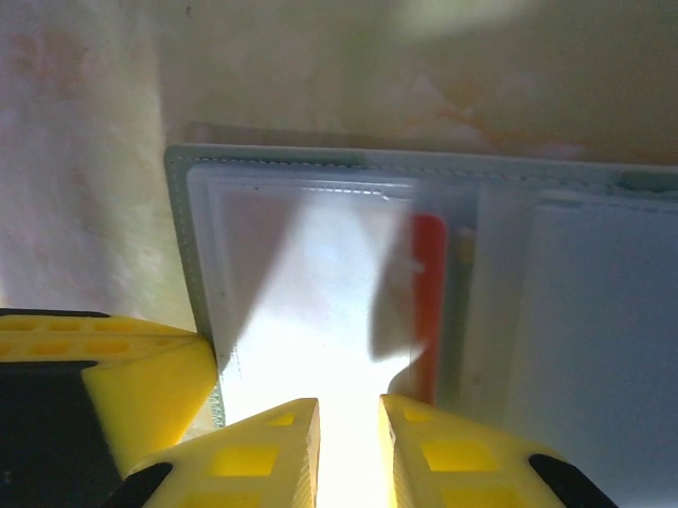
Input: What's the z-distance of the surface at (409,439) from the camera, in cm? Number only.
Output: 7.0
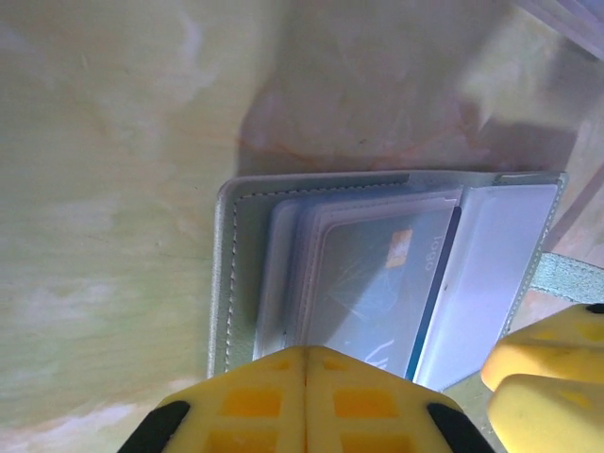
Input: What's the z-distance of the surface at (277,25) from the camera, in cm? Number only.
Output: 7.3
